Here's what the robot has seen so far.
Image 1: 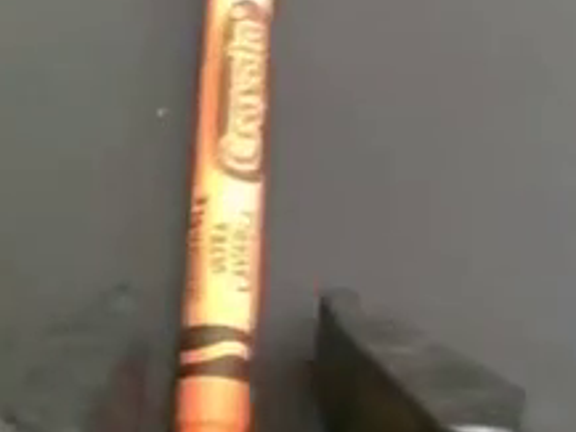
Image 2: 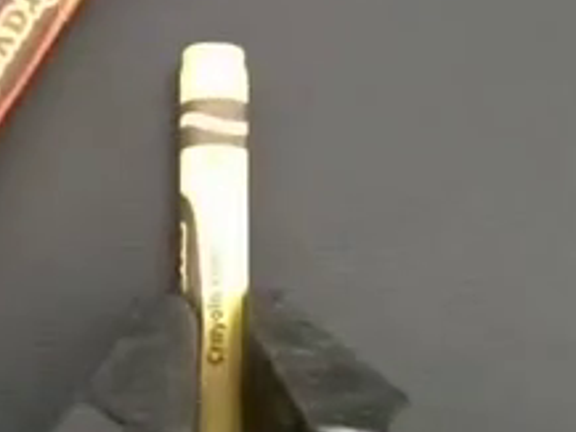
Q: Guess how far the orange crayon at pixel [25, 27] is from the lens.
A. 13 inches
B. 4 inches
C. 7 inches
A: B
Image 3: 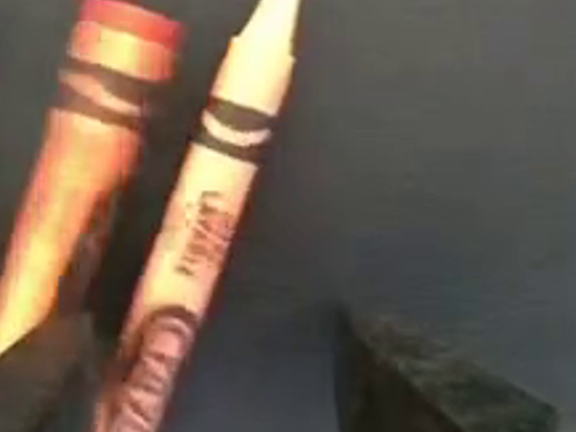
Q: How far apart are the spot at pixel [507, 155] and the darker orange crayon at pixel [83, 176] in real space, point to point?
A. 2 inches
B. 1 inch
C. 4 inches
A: A
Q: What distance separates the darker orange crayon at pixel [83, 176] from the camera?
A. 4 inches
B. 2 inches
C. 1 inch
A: A
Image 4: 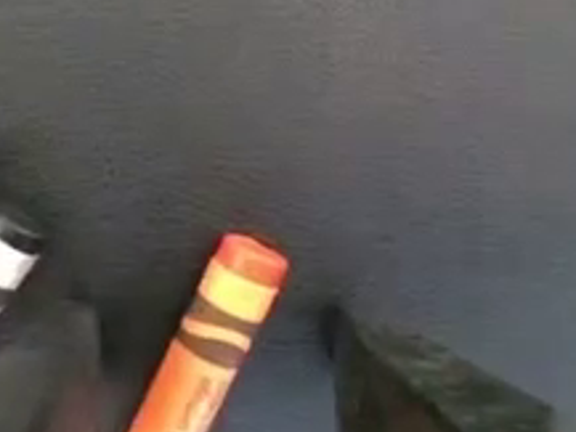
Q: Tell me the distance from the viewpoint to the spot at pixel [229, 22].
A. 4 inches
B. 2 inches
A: A
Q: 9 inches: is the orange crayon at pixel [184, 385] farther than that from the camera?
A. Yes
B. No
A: B
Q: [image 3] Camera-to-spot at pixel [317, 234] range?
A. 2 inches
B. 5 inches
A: B
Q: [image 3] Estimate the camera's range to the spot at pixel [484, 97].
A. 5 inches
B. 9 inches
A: A
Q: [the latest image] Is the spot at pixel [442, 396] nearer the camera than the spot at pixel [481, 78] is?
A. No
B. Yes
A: B
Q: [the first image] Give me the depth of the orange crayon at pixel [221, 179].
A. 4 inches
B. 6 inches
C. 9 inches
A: A
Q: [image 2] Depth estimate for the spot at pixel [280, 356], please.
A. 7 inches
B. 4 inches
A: B
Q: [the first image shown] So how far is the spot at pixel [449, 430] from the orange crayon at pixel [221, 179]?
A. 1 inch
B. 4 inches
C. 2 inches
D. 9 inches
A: C
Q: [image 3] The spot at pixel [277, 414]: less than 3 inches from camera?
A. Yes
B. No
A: B
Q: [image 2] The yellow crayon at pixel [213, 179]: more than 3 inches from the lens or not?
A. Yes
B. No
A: A
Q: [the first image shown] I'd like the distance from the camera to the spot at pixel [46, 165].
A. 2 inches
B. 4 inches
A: B
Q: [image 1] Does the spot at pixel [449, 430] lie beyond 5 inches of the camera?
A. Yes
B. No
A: B
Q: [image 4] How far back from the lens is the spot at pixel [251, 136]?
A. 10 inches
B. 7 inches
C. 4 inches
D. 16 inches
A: C
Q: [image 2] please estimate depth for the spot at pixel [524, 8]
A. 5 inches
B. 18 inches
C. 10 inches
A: A
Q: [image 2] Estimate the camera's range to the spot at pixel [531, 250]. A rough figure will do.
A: 5 inches
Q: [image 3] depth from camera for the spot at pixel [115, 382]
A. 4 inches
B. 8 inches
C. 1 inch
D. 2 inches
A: A
